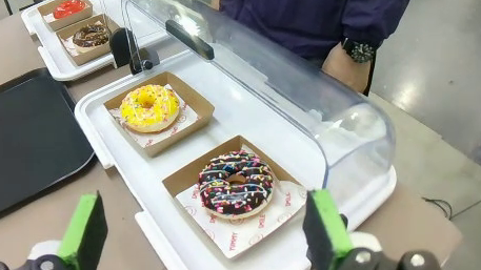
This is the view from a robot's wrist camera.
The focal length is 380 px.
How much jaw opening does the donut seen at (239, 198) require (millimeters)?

90 millimeters

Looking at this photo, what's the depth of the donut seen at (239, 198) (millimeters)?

425 millimeters

